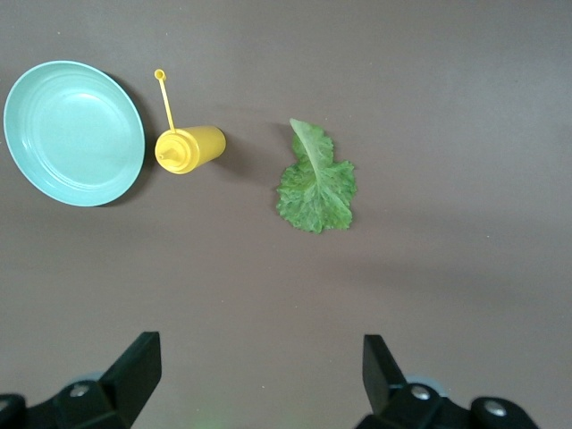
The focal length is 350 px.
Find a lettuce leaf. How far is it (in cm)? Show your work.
Pixel: (316, 189)
Edges: (309, 230), (327, 136)
Size in pixels = sqrt((327 - 309)^2 + (230 - 136)^2) = 96 px
True size ≈ 13.9 cm
Depth = focal length * true size / size in pixels = 350 * 13.9 / 96 = 50.7 cm
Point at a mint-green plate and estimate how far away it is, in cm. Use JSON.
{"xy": [74, 129], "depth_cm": 49.6}
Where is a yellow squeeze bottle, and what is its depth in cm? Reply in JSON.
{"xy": [183, 149], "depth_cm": 35.2}
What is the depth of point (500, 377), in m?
0.583
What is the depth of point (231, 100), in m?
0.482
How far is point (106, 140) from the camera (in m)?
0.498
